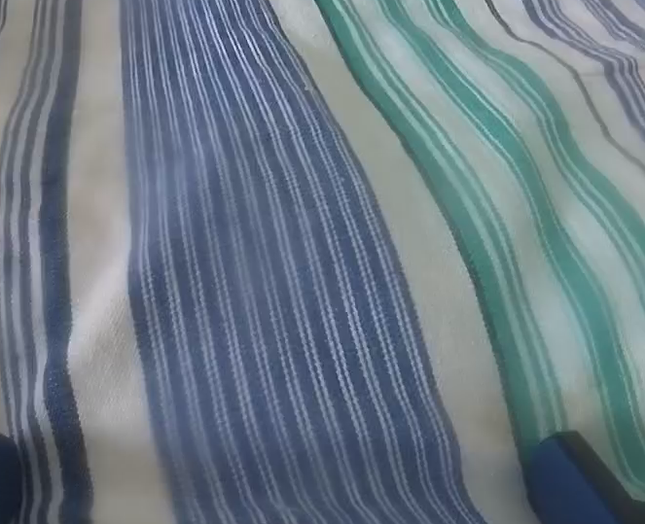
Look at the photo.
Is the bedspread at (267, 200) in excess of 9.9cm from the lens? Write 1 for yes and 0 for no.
1
